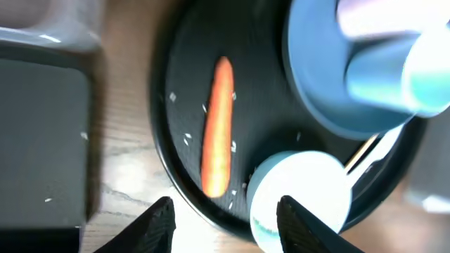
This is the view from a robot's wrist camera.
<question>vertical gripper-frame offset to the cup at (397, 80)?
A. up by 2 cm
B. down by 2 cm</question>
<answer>A.</answer>
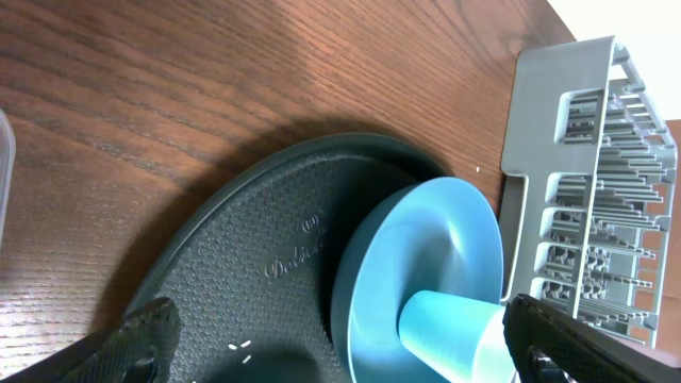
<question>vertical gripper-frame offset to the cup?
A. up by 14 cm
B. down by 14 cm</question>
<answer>B.</answer>
